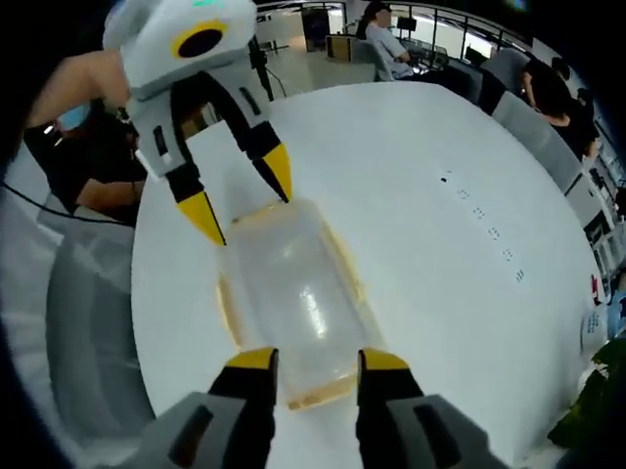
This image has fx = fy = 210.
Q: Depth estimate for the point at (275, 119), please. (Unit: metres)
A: 0.423 metres
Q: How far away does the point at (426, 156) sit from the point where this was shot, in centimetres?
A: 31.7 centimetres
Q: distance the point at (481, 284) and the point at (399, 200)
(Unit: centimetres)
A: 17.0 centimetres
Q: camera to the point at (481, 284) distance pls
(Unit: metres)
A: 0.204 metres
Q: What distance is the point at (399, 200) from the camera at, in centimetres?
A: 27.5 centimetres
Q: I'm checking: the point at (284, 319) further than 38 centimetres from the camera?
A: No
